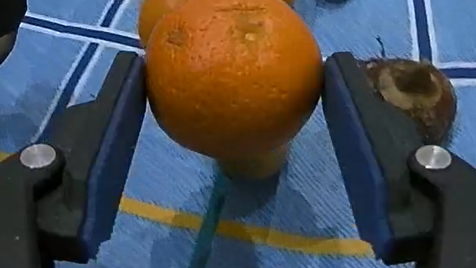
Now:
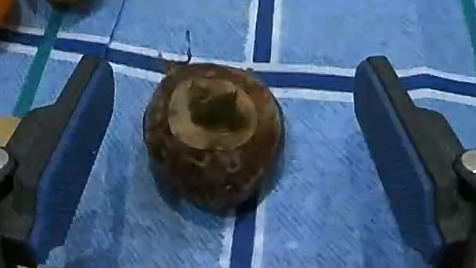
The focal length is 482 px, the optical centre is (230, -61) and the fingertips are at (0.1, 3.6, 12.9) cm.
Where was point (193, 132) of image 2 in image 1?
[401, 97]
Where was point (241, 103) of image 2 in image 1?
[431, 76]
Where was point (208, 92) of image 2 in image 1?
[406, 72]
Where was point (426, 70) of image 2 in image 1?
out of view
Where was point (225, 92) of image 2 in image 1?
[419, 71]
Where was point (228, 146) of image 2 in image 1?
[426, 105]
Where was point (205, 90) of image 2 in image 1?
[403, 71]
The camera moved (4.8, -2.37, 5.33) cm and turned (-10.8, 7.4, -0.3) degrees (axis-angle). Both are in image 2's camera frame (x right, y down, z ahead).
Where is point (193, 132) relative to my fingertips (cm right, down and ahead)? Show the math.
In image 1: (401, 97)
Lens distortion: too large to triangulate
Depth ≈ 11.3 cm
Right of the camera ≈ -0.9 cm
Down from the camera ≈ 4.8 cm
Offset = (right, down, depth) - fingertips = (-0.9, 4.8, 11.3) - (0.1, 3.6, 12.9) = (-1.0, 1.2, -1.6) cm
Between the fingers? yes
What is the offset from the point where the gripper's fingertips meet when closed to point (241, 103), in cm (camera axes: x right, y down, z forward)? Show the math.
In image 1: (431, 76)
Lens distortion: too large to triangulate
Depth ≈ 11.7 cm
Right of the camera = (x - centre x) · depth / focal length = (241 - 230) · 11.7 / 482 = 0.3 cm
Down from the camera = (y - centre y) · depth / focal length = (103 - (-61)) · 11.7 / 482 = 4.0 cm
Offset = (right, down, depth) - fingertips = (0.3, 4.0, 11.7) - (0.1, 3.6, 12.9) = (0.2, 0.4, -1.2) cm
Between the fingers? yes
